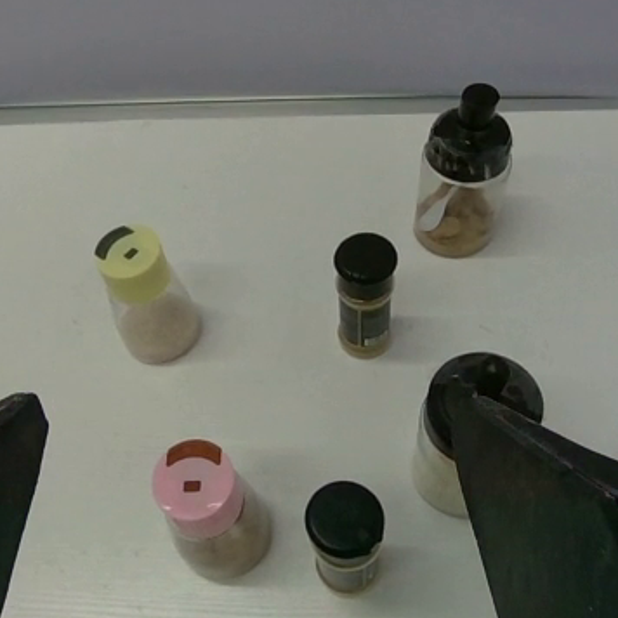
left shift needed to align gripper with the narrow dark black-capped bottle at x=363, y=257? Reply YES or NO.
NO
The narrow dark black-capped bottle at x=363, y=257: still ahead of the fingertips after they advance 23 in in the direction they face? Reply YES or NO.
NO
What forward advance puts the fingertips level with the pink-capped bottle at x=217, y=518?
Estimated 2.9 in.
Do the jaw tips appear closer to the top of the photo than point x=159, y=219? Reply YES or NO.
NO.
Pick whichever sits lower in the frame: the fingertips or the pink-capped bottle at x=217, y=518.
In the frame, the pink-capped bottle at x=217, y=518 appears lower than the fingertips.
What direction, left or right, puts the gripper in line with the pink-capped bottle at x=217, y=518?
Pretty sure it's left.
